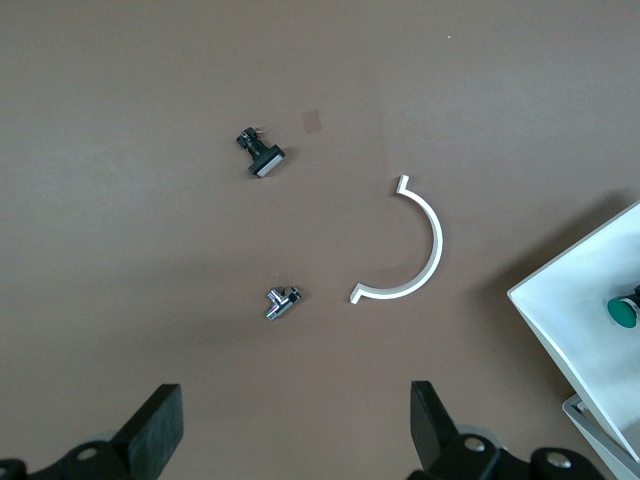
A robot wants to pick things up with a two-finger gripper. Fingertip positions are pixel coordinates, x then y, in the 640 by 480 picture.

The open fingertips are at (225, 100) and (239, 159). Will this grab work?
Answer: No

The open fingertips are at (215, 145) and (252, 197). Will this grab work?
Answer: No

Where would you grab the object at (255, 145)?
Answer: [[242, 166], [270, 139]]

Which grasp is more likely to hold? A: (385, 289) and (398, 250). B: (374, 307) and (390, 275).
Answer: B

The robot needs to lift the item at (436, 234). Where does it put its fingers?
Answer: [[421, 258], [441, 266]]

